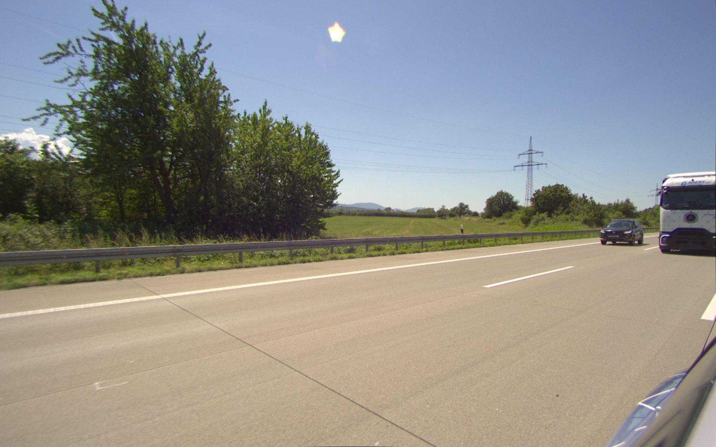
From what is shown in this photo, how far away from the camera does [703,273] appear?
33.8 feet

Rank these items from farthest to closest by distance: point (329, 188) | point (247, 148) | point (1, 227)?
point (329, 188) → point (247, 148) → point (1, 227)

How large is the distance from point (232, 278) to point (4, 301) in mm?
4192

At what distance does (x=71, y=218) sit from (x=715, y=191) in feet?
105

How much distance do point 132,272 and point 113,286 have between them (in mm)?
1582

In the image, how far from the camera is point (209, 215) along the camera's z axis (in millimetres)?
20804

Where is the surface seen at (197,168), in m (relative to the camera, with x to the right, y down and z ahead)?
(-8.38, -2.62, 19.97)

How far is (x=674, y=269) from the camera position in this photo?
11.2 meters

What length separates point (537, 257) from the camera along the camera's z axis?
1466 centimetres

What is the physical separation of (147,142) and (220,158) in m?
4.56

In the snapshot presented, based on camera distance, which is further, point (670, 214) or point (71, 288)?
point (670, 214)

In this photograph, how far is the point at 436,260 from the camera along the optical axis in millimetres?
13477

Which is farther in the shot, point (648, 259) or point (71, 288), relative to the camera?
point (648, 259)

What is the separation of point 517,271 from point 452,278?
2562mm

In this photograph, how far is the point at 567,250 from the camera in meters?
18.3

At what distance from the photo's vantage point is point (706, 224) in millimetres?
16974

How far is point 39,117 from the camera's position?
18176 mm

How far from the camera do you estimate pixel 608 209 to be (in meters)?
66.7

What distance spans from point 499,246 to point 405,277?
13.5 metres

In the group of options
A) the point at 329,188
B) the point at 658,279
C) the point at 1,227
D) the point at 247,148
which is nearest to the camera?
the point at 658,279

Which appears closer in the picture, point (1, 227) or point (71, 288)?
point (71, 288)

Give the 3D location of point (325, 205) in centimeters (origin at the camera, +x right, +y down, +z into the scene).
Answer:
(-200, -96, 2697)

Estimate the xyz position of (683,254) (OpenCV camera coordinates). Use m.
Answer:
(14.28, 1.48, 16.01)
